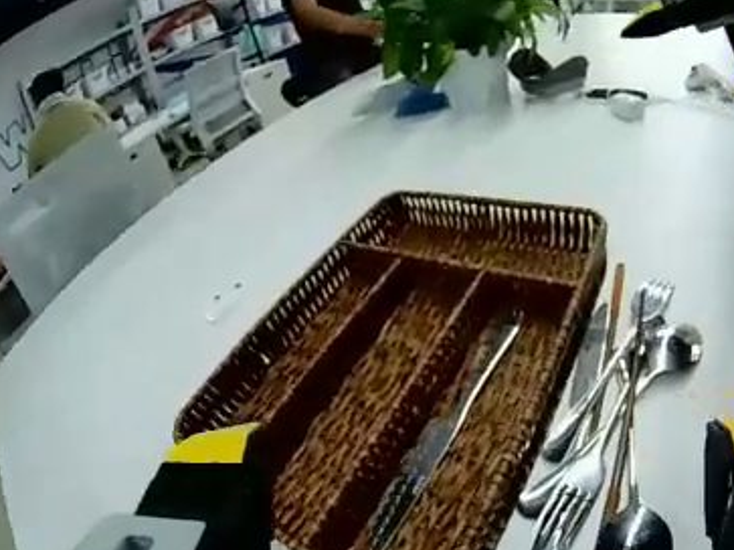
(1) Am I right that the point at [395, 381] is closer to the camera than the potted green plant seen at [464, 15], or not? Write 1 for yes and 0 for no.
Solution: 1
(2) Depth-wise, which is further back, the point at [326, 75] or the point at [178, 77]?
Solution: The point at [178, 77].
(3) How far from the point at [522, 441] is the potted green plant seen at [464, 15]?
Solution: ~64.3 centimeters.
(4) How far from the point at [514, 457] is the point at [326, 75]?
Solution: ~153.5 centimeters.
(5) The point at [306, 25] and the point at [522, 441]: which is further from the camera?
Solution: The point at [306, 25].
(6) how far away is the point at [514, 457] from the camera in this shot
Solution: ~21.6 centimeters.
